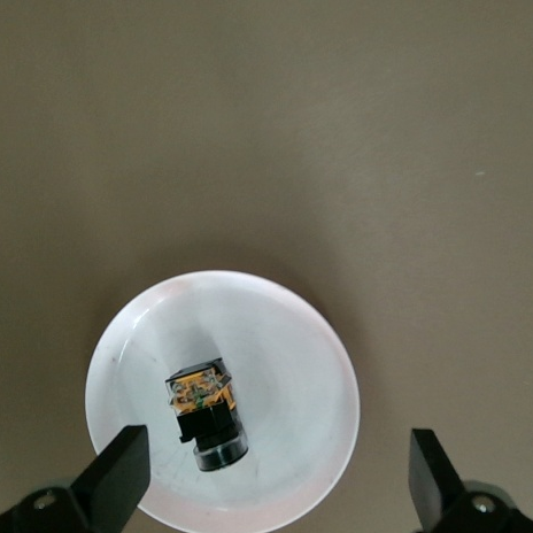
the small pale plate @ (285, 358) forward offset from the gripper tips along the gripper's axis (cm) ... 14.2
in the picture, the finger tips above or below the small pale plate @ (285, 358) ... below
